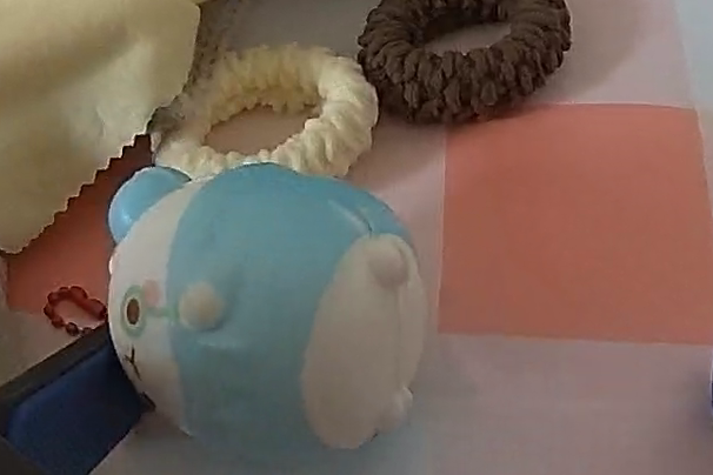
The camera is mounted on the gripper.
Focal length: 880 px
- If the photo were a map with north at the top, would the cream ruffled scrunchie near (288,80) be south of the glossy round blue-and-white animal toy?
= no
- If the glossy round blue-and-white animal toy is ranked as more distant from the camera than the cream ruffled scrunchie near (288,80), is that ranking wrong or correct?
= wrong
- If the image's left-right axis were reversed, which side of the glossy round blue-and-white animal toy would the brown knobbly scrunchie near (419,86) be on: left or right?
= left
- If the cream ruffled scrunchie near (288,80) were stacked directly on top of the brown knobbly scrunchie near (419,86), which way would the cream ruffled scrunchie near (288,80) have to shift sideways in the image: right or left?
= right
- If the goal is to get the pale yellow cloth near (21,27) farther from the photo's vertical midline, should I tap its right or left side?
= right
